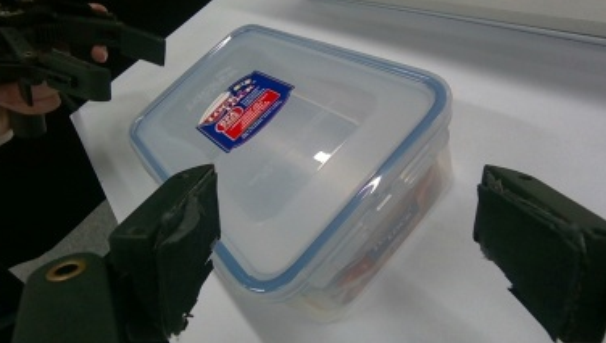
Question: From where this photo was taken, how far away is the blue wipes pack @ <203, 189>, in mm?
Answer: Not in the image.

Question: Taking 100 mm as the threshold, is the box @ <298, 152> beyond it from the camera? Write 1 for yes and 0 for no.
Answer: 1

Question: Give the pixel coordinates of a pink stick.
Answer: Can't see any pink stick.

